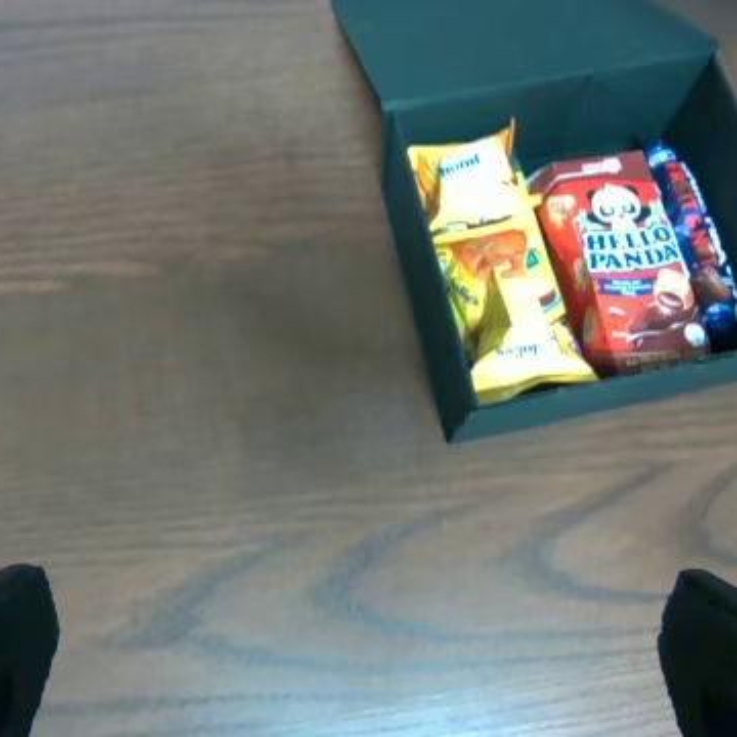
How should I move, left or right, to get my gripper in line with the lid located at column 441, row 48?
Answer:
right
What is the fingertip distance to the yellow packet located at column 473, row 193? I need it in centimeters. Number only.
Answer:
31.7
Vertical misalignment, gripper frame, to the lid located at column 441, row 48: how much and which way? I need it in centimeters. Number only. Positive means up.
Answer:
7.0
How much does the wrist need to advance for the fingertips to be even with the lid located at column 441, row 48? I need it in centimeters. Number only.
Answer:
38.4
